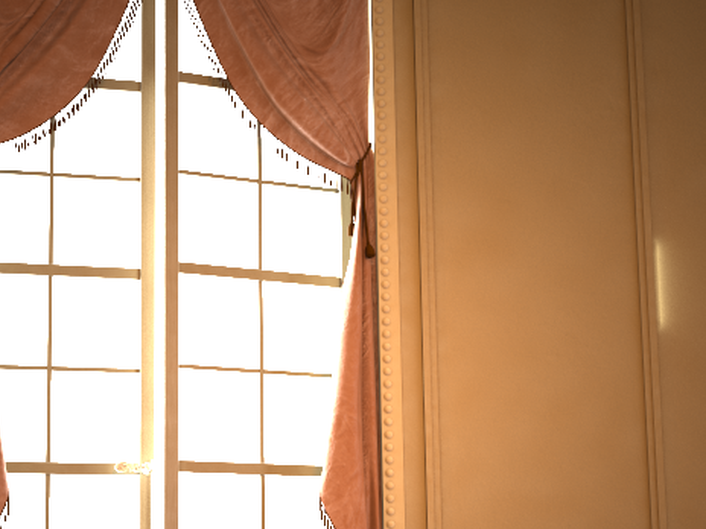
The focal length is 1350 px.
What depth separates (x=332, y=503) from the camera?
392 cm

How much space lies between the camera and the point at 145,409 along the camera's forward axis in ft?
13.6

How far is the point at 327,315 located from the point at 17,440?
1070mm

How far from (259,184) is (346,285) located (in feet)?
1.59

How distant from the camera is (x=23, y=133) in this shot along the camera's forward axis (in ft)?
13.3

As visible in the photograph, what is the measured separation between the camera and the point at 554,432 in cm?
408

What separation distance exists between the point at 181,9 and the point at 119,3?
0.24m

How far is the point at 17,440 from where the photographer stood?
403cm

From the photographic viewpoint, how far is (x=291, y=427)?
423cm

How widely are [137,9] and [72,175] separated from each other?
551 millimetres

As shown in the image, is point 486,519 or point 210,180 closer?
point 486,519

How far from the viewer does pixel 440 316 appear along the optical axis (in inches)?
164

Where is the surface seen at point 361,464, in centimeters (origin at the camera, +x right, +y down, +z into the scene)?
(3, 59, 396)

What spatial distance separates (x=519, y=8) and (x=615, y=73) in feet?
1.22

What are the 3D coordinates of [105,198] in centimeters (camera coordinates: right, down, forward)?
(-79, -21, 430)

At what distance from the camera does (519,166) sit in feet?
14.1

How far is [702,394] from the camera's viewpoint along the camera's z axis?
4.05 metres

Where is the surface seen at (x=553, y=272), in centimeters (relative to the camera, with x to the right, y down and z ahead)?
(61, 3, 420)

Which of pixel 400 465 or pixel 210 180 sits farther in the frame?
pixel 210 180

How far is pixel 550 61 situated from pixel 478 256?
663mm

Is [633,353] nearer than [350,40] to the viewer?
Yes
